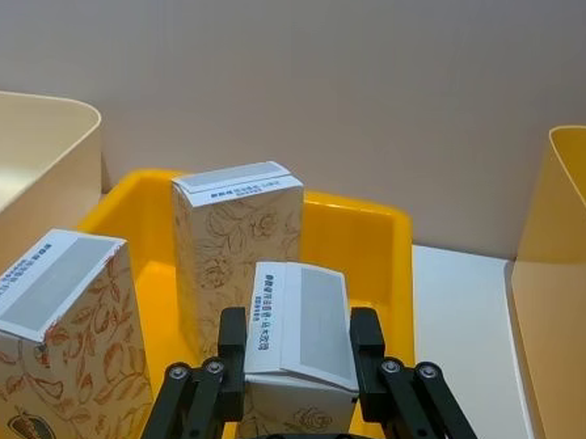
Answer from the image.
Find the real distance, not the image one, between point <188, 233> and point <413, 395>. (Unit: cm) 14.0
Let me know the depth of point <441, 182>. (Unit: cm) 39.7
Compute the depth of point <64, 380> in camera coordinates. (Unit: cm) 17.2
